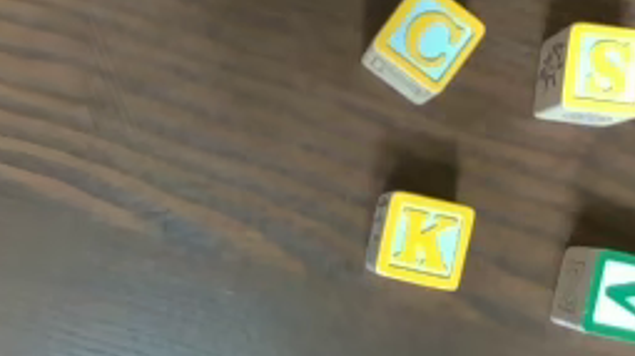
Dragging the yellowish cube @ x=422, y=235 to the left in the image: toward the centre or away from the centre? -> toward the centre
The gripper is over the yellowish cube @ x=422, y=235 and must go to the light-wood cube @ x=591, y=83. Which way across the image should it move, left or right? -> right
